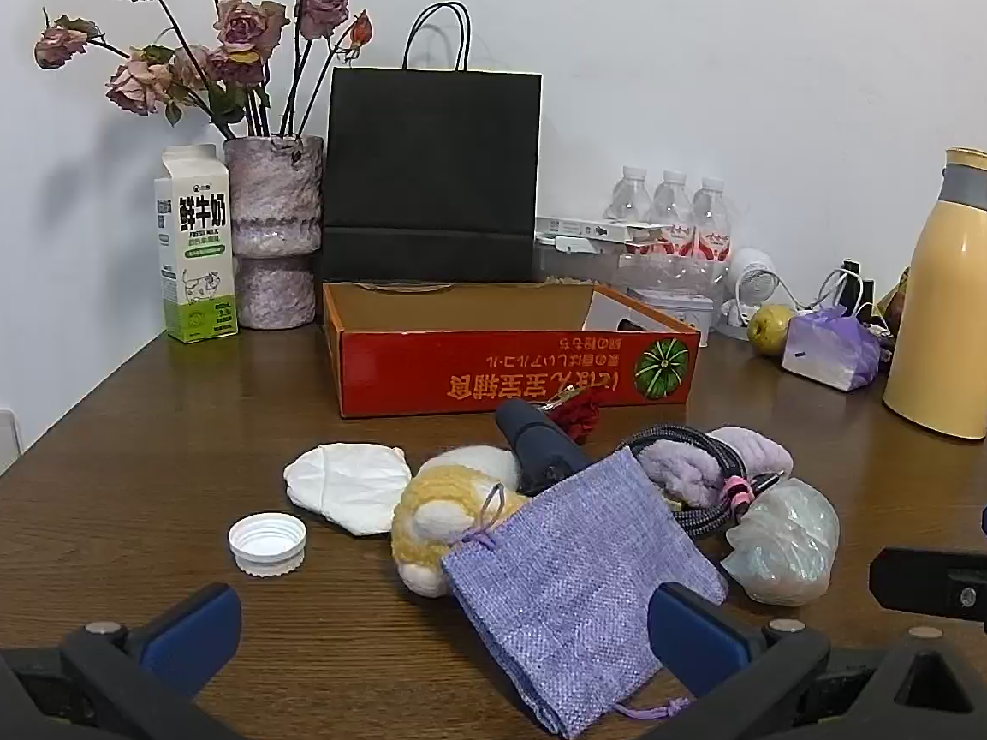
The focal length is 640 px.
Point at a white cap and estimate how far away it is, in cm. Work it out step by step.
Pixel: (265, 542)
Endpoints: (229, 544), (305, 544)
Size in pixels = 305 - 229 = 76 px
Physical size ≈ 4.0 cm
Distance from the camera = focal length * physical size / size in pixels = 640 * 4.0 / 76 = 33.7 cm
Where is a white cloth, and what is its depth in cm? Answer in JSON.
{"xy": [351, 484], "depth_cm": 38.3}
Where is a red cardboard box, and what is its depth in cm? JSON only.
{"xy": [470, 345], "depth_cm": 50.5}
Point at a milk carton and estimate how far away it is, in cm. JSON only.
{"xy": [193, 187], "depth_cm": 65.0}
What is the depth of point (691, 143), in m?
0.813
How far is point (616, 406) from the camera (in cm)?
56.3
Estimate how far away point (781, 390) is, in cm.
64.2
